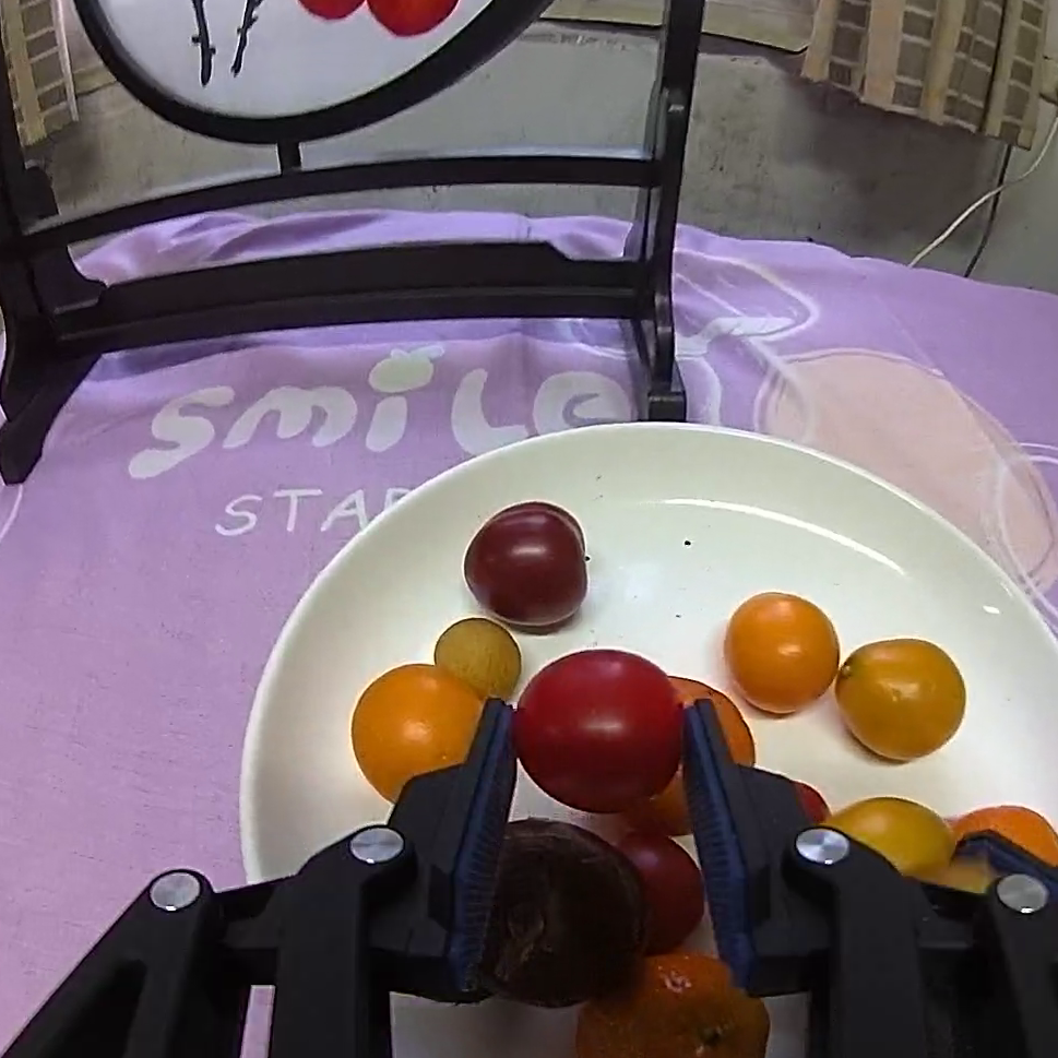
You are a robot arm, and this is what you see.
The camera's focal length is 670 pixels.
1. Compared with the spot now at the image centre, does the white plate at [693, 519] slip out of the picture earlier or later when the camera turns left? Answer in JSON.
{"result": "earlier"}
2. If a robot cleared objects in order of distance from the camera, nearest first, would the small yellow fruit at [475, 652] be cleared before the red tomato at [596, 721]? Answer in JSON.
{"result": "no"}
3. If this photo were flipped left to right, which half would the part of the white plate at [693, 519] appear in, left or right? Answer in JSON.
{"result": "left"}
